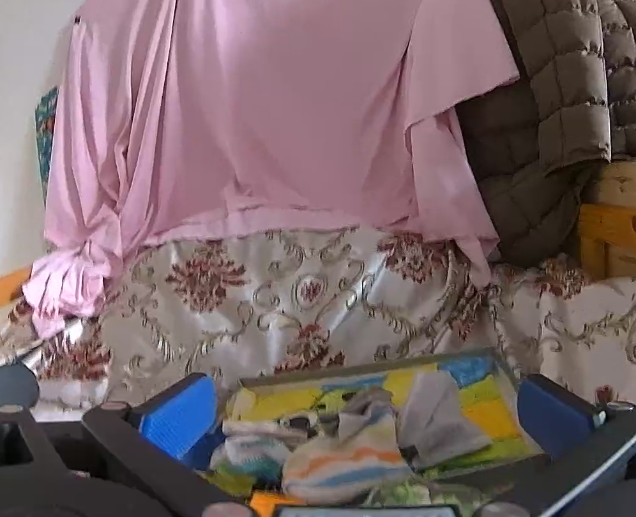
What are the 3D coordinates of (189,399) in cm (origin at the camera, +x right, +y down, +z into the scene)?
(-3.3, 3.5, 11.3)

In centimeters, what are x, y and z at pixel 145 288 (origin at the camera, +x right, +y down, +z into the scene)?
(-31.9, 5.5, 83.6)

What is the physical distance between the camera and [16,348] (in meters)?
0.655

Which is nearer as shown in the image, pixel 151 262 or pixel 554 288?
pixel 554 288

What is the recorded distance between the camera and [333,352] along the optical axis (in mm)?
681

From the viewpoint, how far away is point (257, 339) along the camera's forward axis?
27.86 inches

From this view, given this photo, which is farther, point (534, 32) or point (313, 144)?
point (313, 144)

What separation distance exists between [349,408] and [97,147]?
1099 millimetres

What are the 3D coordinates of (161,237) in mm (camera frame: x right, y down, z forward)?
(-331, -44, 961)

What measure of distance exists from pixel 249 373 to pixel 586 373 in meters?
0.446

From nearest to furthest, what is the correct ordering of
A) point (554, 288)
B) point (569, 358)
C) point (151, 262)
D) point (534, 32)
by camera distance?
point (569, 358) → point (554, 288) → point (534, 32) → point (151, 262)

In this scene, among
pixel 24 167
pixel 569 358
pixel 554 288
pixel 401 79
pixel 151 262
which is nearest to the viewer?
pixel 569 358

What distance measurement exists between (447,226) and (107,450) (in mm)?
819

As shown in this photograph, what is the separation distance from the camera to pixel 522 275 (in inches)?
30.47

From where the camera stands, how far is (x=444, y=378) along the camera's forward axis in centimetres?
44.1

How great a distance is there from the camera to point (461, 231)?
82.6 cm

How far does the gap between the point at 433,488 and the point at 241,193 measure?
33.78 inches

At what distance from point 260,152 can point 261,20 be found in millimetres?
369

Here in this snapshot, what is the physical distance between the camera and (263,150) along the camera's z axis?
3.750ft

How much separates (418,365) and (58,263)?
80.2cm

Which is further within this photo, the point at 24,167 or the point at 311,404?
the point at 24,167

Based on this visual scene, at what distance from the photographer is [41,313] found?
0.796 m

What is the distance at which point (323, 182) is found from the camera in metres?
1.143
